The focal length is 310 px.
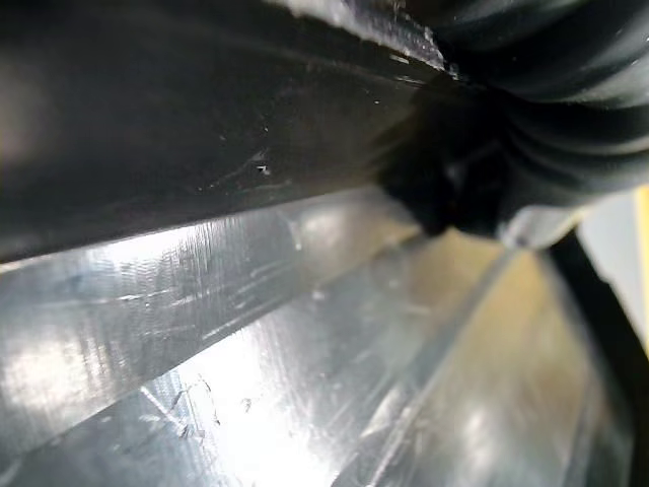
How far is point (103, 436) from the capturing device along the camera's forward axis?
64 millimetres

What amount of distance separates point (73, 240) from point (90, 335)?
21 mm

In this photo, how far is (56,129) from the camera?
0.043 metres

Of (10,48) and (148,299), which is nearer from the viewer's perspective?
(10,48)

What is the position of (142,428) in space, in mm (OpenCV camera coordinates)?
(-41, 37, 66)

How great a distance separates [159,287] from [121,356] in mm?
16

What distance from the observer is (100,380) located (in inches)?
2.53

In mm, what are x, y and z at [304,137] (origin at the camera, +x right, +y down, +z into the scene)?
(-7, -29, 77)

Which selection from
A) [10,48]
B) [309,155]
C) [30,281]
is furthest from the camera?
[309,155]

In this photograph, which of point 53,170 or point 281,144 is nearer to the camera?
point 53,170

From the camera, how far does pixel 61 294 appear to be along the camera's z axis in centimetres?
6.3

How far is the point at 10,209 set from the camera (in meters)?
0.047

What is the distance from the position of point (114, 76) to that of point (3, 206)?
26mm

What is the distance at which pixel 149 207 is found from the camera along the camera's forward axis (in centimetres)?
7.3

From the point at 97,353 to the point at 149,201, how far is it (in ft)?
0.114

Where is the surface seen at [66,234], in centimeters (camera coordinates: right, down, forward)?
(-5.6, -0.4, 6.4)

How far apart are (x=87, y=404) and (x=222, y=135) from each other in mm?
62

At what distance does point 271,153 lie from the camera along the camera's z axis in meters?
0.078

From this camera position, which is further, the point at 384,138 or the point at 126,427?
the point at 384,138

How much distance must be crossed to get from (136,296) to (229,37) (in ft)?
0.190

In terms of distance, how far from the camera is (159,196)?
0.072 meters

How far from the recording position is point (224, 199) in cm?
8.4

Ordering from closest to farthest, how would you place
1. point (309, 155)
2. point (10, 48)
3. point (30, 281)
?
point (10, 48), point (30, 281), point (309, 155)
